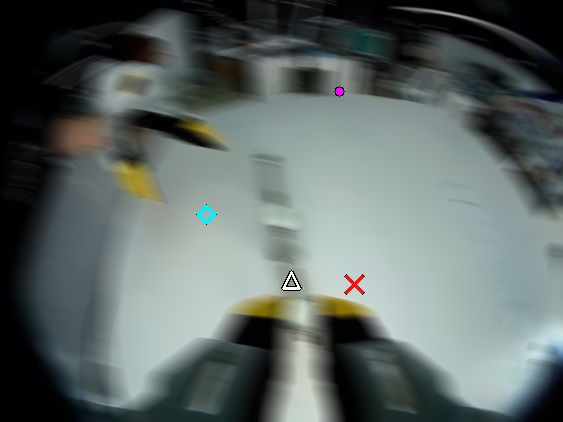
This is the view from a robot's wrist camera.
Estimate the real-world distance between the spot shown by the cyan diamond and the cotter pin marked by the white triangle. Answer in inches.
5.4

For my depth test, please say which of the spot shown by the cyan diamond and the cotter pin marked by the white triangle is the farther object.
spot shown by the cyan diamond

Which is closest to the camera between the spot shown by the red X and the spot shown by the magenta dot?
spot shown by the red X

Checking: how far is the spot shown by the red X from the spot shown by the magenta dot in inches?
83.2

